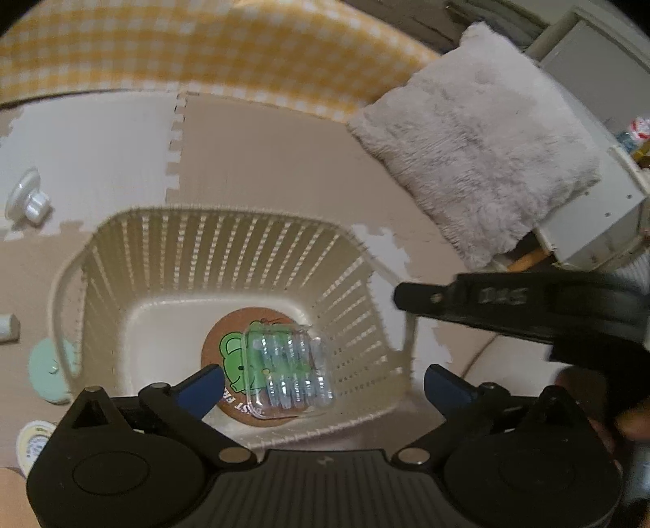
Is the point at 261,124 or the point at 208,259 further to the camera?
the point at 261,124

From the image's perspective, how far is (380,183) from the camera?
465mm

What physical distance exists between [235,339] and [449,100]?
469mm

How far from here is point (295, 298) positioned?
0.891ft

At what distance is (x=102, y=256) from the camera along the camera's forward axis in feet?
0.470

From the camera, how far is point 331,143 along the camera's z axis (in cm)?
46.5

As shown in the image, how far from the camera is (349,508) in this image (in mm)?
45

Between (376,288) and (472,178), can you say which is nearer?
(376,288)

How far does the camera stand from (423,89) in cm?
40.9

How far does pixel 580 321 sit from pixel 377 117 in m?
0.517

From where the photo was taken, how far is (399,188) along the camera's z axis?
48.5cm

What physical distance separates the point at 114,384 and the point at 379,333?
189 mm

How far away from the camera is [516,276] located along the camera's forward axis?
0.093 m

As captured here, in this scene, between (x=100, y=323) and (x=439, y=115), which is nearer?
(x=100, y=323)

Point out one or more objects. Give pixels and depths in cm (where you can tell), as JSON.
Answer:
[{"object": "round label", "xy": [35, 443]}, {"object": "mint green disc", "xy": [49, 372]}, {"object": "green bear", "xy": [230, 358], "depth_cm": 21.6}, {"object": "cream slatted basket", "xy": [228, 244], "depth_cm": 20.3}, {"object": "fluffy pillow", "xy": [479, 154], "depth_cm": 38.2}, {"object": "white suction knob", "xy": [29, 201]}]

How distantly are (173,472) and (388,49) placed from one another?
0.565 m

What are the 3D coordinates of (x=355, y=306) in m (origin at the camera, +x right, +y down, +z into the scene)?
(0.023, 0.008, 0.230)

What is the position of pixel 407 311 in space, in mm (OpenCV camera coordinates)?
(52, 10, 183)
